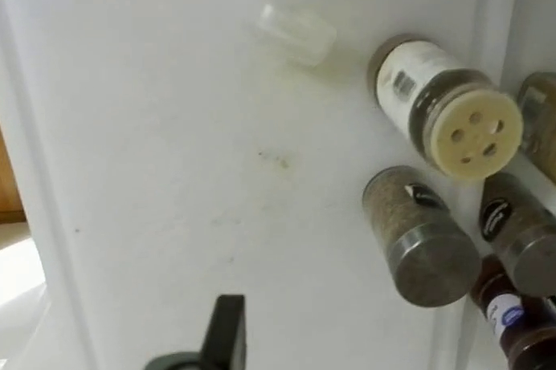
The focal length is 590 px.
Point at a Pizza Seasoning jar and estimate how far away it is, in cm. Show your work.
Position in the image: (455, 116)
Endpoints: (409, 141), (475, 70)
Size in pixels = √((475 − 409)² + (141 − 70)²) = 97 px
Real size ≈ 3.9 cm
Distance from the camera = focal length × real size / size in pixels = 590 × 3.9 / 97 = 23.7 cm
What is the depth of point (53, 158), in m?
0.34
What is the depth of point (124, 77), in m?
0.32
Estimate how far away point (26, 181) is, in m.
0.35
